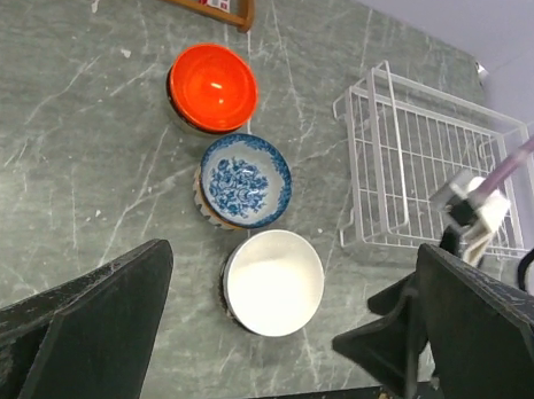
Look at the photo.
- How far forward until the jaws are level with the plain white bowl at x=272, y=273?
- Approx. 20.3 cm
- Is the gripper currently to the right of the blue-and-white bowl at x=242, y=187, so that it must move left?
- Yep
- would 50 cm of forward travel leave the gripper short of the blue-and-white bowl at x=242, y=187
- Nope
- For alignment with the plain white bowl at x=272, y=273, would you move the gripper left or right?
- Left
